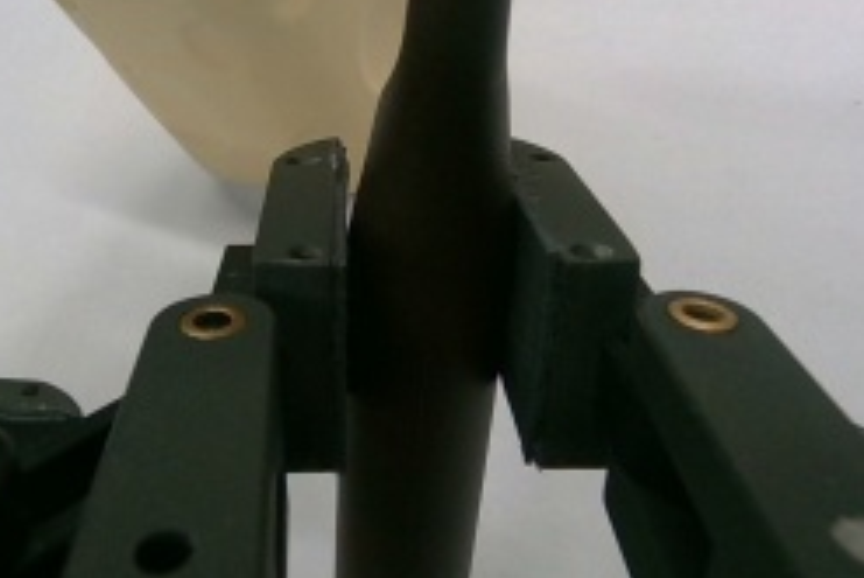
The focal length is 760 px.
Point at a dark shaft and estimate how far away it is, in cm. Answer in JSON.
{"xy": [428, 222], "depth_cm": 8.5}
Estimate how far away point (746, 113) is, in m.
0.231
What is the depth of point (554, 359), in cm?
7.9
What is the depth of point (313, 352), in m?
0.078
